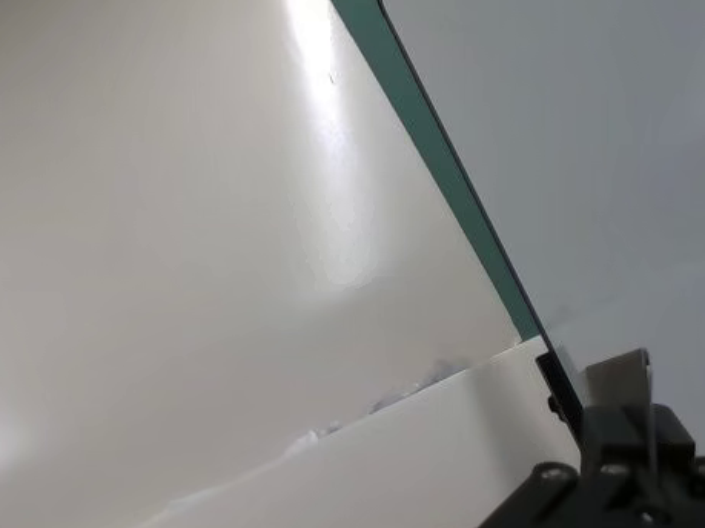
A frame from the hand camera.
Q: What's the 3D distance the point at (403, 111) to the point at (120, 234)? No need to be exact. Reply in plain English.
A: From the point at (403, 111) to the point at (120, 234) it is 0.4 meters.
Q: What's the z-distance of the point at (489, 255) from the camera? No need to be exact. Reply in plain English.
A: The point at (489, 255) appears at a camera distance of 1.2 meters.
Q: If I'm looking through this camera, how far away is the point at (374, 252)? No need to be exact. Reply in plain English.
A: The camera is separated from the point at (374, 252) by 1.2 meters.
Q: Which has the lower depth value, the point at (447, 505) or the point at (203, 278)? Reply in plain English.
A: For the point at (447, 505) versus the point at (203, 278), closer to the camera is the point at (447, 505).
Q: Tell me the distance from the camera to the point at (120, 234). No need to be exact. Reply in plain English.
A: The scene depth at the point at (120, 234) is 1.3 meters.
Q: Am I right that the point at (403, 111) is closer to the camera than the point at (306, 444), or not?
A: no
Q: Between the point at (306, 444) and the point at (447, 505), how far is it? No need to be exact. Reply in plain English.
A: distance from the point at (447, 505) to the point at (306, 444) is roughly 0.2 meters
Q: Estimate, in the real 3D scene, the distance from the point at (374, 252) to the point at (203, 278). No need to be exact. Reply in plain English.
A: Going straight from the point at (374, 252) to the point at (203, 278) covers 0.2 meters.
